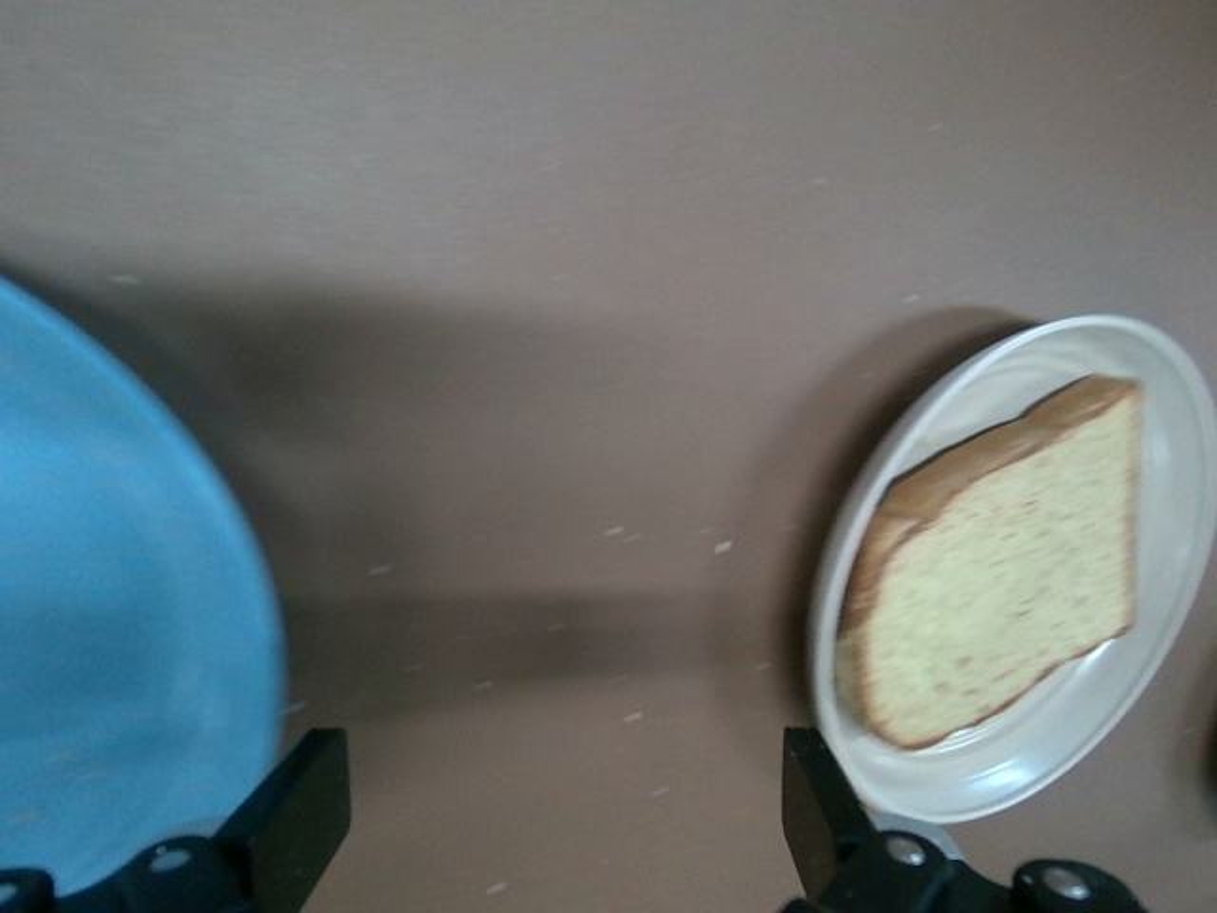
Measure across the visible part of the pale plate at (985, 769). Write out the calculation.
True size ≈ 19.5 cm
Edge pixels: (889, 812), (1134, 320)
Apparent size = sqrt((1134 - 889)^2 + (812 - 320)^2) = 550 px
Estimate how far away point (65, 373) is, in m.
0.138
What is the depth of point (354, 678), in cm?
19.9
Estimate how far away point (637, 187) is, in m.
0.194
